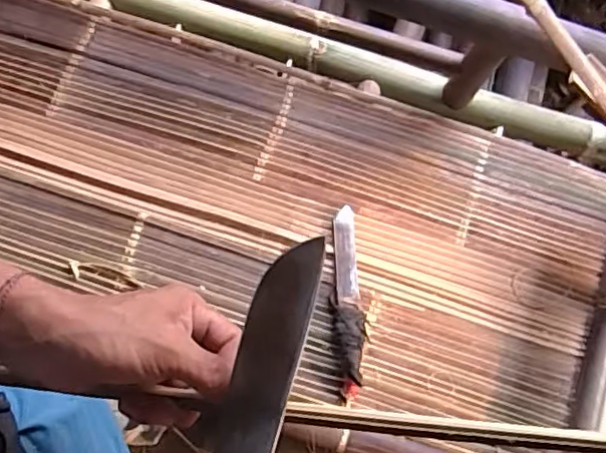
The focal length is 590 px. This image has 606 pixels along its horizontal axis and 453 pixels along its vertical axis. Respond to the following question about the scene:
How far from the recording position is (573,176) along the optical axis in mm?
1068

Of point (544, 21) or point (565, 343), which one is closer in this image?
point (544, 21)

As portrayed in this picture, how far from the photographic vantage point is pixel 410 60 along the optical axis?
41.42 inches

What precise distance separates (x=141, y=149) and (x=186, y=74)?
163 millimetres

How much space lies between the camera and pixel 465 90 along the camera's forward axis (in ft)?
3.426

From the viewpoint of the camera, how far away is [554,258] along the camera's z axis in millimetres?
1031

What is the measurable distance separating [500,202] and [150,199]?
60.7 centimetres

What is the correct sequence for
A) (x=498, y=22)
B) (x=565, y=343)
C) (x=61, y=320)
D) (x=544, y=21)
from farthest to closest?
1. (x=565, y=343)
2. (x=498, y=22)
3. (x=544, y=21)
4. (x=61, y=320)

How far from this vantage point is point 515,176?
3.491 feet

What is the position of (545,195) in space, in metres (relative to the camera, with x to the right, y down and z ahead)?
(0.431, -0.054, 1.057)

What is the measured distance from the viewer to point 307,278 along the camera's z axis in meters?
0.330

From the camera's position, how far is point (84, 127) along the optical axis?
104.3 centimetres

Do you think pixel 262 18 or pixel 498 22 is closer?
pixel 498 22

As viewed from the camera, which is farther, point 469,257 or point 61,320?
point 469,257

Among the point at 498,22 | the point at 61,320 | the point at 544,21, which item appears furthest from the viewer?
the point at 498,22

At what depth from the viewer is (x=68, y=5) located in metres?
1.095

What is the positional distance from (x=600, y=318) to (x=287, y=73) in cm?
69.6

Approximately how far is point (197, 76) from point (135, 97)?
116 millimetres

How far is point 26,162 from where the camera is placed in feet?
3.358

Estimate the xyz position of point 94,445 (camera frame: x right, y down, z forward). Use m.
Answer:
(-0.161, 0.170, 0.461)

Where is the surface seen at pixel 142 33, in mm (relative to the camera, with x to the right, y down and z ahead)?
(-295, -356, 1094)

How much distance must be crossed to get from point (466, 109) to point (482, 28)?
236 millimetres

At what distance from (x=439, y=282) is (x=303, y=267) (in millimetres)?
733
